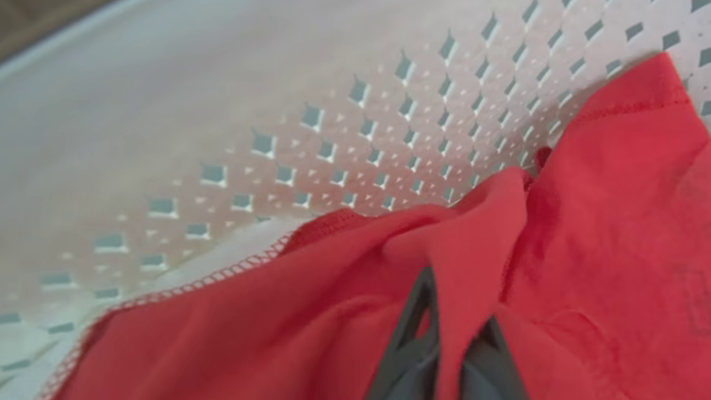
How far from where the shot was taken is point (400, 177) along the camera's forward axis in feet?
0.572

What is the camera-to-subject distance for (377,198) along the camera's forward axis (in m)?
0.177

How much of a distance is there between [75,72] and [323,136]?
6.2 cm

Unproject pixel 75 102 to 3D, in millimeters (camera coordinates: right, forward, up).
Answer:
(-50, 95, 17)

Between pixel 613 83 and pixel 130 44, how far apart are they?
0.154 meters

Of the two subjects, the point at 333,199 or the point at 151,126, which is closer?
the point at 151,126

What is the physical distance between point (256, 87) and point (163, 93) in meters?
0.019

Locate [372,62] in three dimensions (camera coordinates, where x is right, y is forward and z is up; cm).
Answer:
(0.5, 12.8, 3.6)

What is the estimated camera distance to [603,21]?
0.477 ft

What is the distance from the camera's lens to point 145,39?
94 millimetres

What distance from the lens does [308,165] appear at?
0.470 ft

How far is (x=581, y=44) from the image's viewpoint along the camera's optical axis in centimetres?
15.4

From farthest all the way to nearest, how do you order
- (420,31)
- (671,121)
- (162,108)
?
(671,121), (420,31), (162,108)

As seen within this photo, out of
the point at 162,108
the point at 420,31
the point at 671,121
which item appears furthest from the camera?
the point at 671,121

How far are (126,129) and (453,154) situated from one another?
0.112 metres

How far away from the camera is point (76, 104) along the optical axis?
96mm

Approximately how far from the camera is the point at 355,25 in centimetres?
11.7

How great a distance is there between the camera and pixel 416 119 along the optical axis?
0.508 feet

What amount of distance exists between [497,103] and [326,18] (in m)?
0.080

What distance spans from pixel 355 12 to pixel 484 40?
0.047 meters

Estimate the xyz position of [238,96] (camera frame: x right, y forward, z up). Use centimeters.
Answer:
(-2.5, 11.2, 2.2)

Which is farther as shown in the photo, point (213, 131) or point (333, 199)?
point (333, 199)
